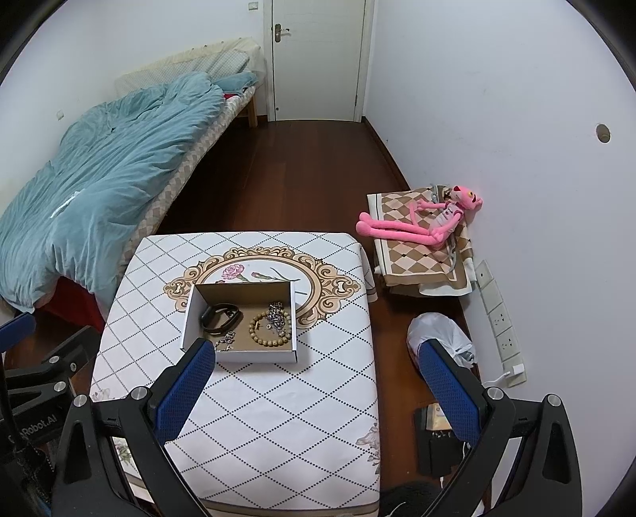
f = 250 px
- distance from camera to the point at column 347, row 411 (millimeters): 337
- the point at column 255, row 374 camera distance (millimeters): 368
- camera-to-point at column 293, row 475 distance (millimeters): 271
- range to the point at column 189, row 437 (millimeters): 290
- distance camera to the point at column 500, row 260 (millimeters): 618
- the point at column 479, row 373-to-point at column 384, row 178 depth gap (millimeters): 819
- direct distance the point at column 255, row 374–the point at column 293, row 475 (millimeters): 181
